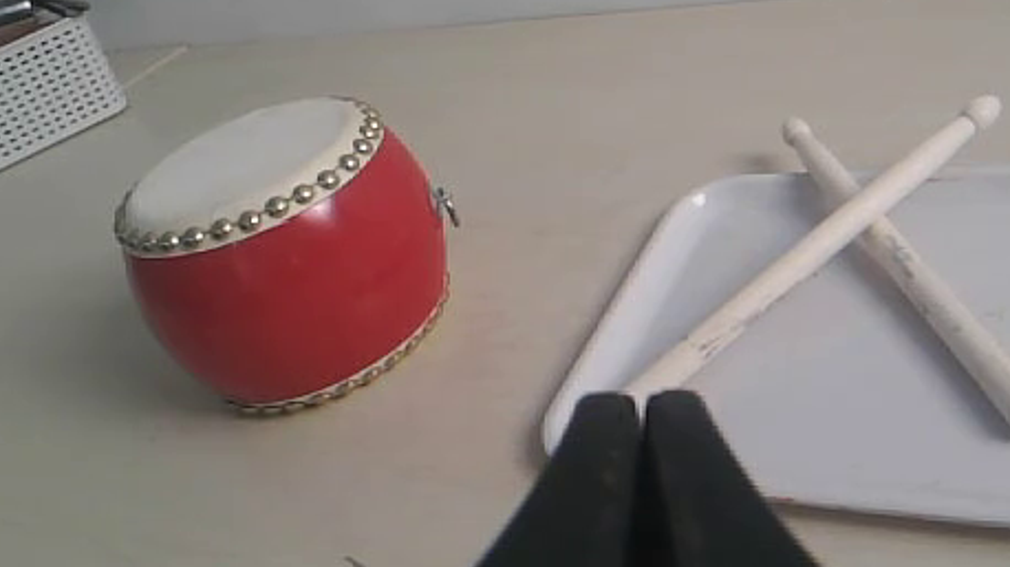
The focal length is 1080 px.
Side to side, the width of the red drum is about 129 mm.
Comparing the white basket with the red drum, the nearer to the camera is the red drum.
A string stretched from the white basket at pixel column 45, row 87 to the red drum at pixel column 278, row 241 would measure 580 mm.
